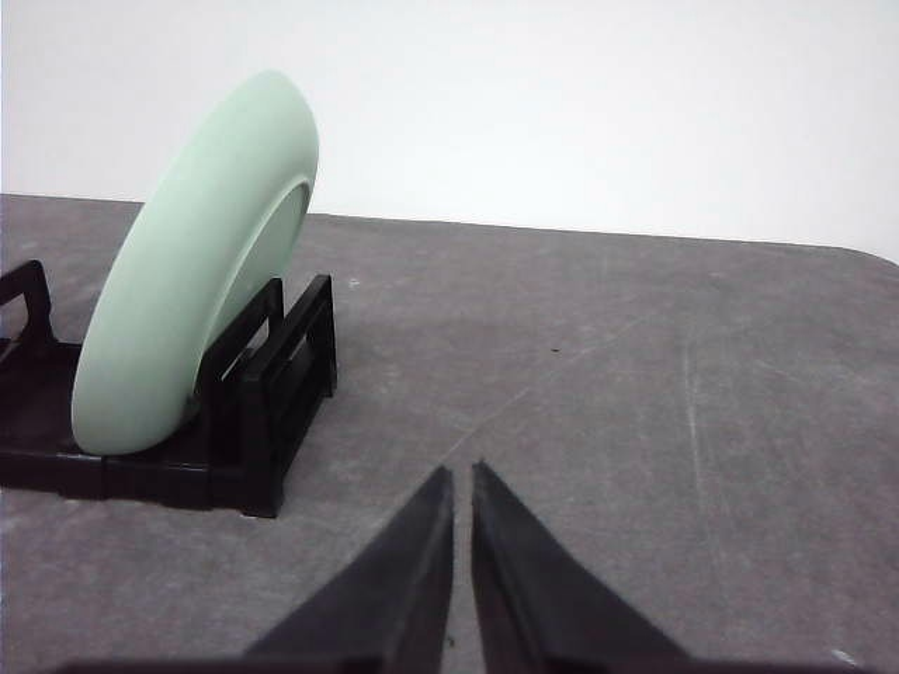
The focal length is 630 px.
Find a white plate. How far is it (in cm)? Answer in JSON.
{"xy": [217, 230], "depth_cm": 23.5}
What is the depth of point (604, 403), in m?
0.403
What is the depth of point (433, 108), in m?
0.666
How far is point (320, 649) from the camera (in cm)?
6.8
